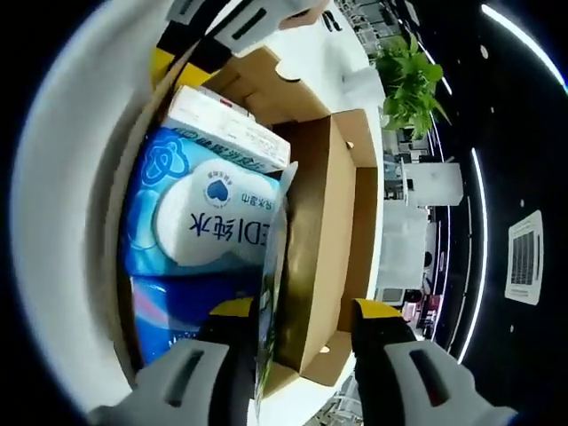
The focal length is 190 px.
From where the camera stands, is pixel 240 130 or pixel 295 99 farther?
pixel 295 99

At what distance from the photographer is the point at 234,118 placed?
0.12 meters

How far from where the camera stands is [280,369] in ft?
0.48

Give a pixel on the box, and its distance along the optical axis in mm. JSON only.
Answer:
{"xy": [324, 222], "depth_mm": 191}

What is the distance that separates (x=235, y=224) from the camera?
0.13 meters

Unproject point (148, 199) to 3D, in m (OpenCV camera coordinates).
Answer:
(-0.088, -0.010, 0.085)

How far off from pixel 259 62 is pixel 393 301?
257.9 cm

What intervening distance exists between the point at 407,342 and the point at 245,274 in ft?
0.41

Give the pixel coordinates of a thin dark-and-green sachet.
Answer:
[270,293]

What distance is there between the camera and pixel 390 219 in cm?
94.0

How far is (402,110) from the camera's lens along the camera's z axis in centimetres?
44.3

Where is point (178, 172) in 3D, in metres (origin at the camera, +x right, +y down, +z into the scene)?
(-0.075, -0.028, 0.099)

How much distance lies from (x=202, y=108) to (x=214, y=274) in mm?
116

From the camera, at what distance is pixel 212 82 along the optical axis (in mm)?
135

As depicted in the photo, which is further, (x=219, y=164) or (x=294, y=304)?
(x=294, y=304)

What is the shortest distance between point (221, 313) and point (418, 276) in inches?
41.93

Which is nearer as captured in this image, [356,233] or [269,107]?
[269,107]

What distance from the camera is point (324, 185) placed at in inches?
7.55

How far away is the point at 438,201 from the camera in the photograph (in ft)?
13.67
